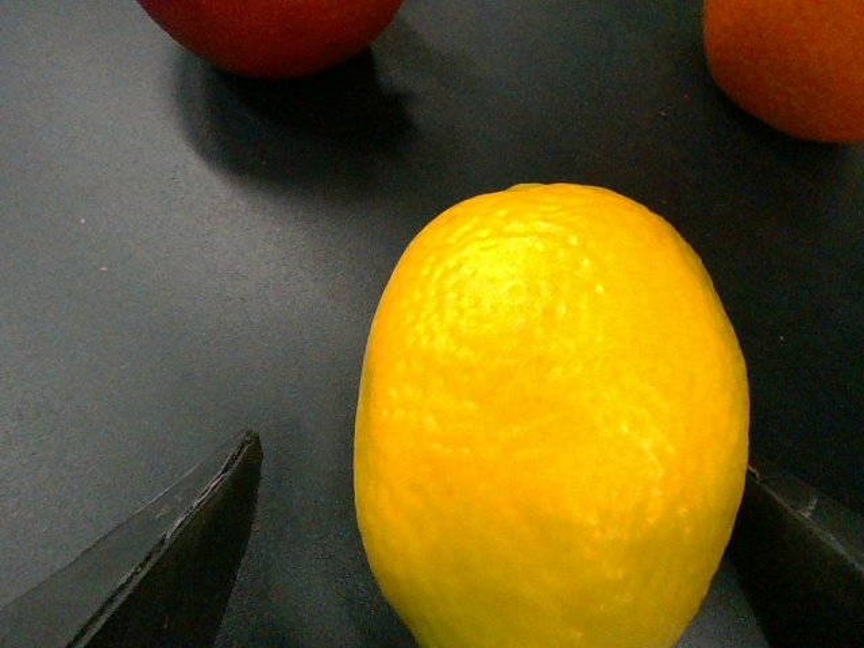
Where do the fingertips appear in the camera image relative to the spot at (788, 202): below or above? below
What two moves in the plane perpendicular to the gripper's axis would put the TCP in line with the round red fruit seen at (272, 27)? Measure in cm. left: 4.5; up: 6.9
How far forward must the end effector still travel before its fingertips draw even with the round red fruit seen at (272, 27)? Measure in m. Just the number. 0.066
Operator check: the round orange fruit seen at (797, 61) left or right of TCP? right
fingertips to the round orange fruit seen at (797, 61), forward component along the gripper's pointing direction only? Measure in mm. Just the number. 84
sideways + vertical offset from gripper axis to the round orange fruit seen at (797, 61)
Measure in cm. right: 9.0; up: 6.1
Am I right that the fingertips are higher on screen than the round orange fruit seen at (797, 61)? no
